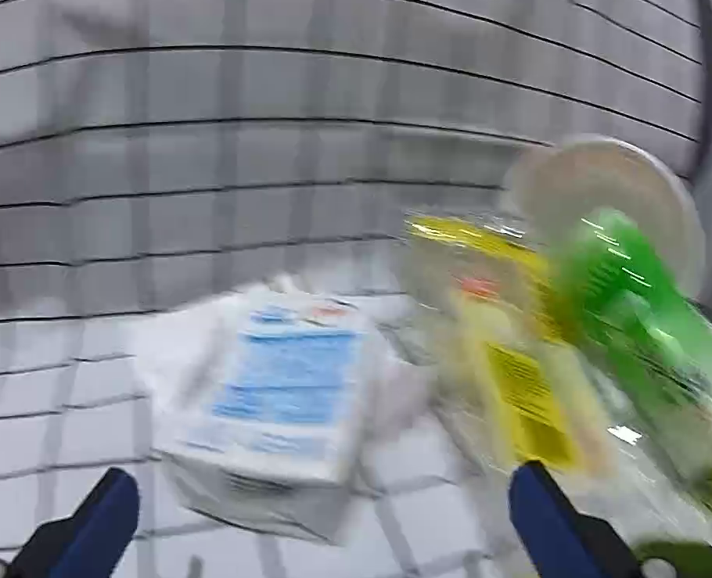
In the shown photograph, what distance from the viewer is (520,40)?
28.8 cm

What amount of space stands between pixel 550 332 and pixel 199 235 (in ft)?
0.70

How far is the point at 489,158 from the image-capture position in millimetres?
322

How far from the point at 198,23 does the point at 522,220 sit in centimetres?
25.4

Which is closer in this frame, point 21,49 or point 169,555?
point 169,555

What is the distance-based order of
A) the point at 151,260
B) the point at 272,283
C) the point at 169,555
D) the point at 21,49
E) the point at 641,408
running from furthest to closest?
the point at 272,283 → the point at 151,260 → the point at 641,408 → the point at 21,49 → the point at 169,555

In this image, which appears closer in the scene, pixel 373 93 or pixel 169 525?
pixel 169 525

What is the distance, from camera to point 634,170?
10.74 inches

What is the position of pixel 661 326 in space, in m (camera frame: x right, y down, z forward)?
(0.158, 0.015, 0.213)

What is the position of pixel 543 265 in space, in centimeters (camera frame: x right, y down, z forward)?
(12.5, -1.8, 30.5)

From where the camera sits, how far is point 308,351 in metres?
0.20

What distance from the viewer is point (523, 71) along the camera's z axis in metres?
0.30

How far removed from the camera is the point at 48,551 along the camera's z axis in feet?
0.21

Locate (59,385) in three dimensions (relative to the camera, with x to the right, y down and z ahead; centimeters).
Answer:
(-16.0, 4.9, 22.1)

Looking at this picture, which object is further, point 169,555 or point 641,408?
point 641,408

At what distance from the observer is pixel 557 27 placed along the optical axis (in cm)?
29.4

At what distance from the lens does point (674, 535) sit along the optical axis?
0.18m

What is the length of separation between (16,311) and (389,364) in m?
0.23

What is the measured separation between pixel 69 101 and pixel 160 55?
0.05 m

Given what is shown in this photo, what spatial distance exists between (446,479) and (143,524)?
12.8 centimetres

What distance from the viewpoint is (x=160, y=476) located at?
0.18 meters

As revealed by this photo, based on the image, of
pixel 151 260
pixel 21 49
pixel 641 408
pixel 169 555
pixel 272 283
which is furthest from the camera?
pixel 272 283

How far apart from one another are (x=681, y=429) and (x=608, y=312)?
2.93 inches
